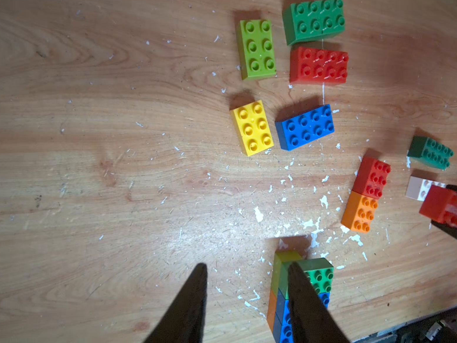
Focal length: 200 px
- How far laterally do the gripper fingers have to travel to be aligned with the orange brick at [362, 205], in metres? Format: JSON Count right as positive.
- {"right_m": 0.16}
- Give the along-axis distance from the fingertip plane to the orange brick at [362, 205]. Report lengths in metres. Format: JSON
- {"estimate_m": 0.15}
